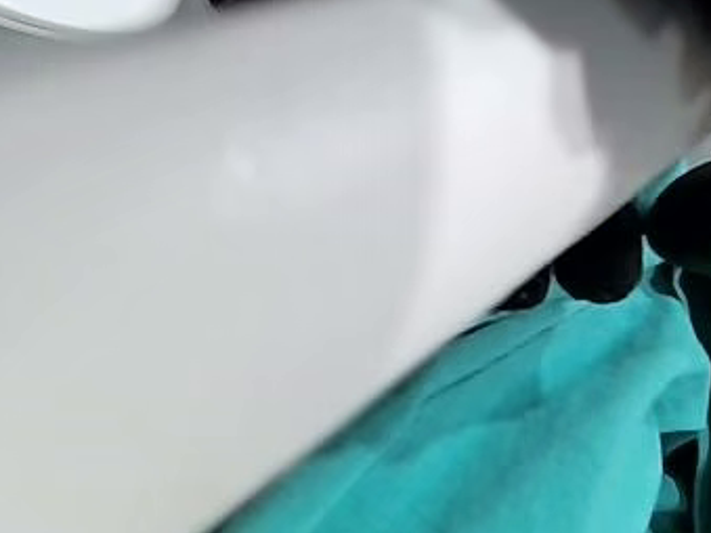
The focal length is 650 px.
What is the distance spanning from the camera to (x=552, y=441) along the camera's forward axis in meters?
0.130

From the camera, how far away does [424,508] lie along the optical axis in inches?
4.73

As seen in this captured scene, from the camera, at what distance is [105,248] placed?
0.151 ft

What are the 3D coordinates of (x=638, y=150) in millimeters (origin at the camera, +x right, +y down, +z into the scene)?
(32, -13, 69)

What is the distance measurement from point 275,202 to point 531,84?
27 mm

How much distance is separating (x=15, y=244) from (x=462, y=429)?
0.333 feet

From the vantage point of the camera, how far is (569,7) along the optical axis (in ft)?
0.196

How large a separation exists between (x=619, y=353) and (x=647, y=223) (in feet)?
0.180

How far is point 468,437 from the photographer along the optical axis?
0.424ft

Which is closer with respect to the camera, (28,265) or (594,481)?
(28,265)

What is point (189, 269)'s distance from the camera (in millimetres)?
49

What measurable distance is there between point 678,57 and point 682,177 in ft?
0.123

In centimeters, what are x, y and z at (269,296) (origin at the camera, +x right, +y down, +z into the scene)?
(-0.6, 0.2, 5.2)

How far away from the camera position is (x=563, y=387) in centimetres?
13.9

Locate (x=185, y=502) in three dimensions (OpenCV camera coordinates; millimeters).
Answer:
(-12, 18, 53)

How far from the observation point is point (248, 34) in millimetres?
50

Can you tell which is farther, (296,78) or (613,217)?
(613,217)

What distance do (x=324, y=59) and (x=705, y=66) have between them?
0.045 m

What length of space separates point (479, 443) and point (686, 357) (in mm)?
69

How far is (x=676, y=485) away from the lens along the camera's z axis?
0.179m

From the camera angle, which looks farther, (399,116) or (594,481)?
(594,481)
